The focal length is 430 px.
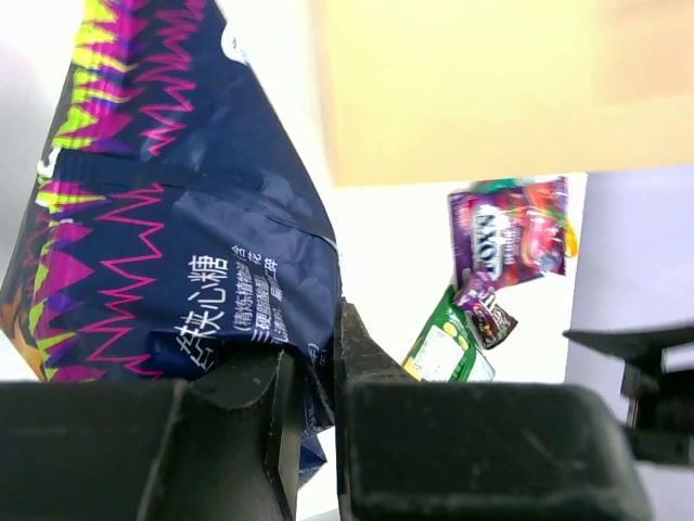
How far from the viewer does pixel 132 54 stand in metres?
0.124

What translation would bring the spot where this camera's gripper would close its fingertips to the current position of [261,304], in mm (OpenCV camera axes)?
(-14, -7, -43)

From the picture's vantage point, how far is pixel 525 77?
0.251m

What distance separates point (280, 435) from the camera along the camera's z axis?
0.071 m

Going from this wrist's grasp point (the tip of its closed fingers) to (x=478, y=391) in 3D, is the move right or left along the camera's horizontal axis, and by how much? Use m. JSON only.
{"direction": "right", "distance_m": 0.016}

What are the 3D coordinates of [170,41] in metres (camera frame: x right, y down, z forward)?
(-0.050, -0.066, 0.126)

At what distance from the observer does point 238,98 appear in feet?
0.430

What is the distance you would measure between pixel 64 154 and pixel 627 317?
0.848m

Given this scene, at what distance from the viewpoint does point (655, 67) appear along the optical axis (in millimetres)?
205

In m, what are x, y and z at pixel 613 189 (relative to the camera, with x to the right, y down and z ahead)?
(0.498, -0.136, 0.765)

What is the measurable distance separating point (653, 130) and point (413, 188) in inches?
9.96

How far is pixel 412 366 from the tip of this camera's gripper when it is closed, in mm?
322

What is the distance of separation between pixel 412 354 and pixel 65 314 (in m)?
0.394

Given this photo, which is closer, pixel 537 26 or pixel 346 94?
pixel 537 26

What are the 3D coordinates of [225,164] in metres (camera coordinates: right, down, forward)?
(-0.034, -0.030, 0.129)

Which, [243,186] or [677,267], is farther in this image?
[677,267]

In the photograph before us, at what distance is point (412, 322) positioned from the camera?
0.466 m

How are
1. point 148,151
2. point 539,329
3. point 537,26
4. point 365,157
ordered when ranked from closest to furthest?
point 148,151, point 537,26, point 365,157, point 539,329

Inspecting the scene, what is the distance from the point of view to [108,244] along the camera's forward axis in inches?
4.25

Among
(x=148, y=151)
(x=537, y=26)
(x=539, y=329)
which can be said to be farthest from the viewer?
(x=539, y=329)

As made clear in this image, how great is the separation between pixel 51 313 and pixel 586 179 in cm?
84.1

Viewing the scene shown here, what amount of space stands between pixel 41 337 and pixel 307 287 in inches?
2.64

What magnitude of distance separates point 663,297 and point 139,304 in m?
0.836

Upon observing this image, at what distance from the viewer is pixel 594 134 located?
0.765 ft

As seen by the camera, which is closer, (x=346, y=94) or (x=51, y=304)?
(x=51, y=304)

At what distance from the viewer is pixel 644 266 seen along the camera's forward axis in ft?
2.360

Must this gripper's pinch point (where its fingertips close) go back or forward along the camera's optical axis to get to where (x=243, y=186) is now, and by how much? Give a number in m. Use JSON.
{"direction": "back", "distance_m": 0.019}
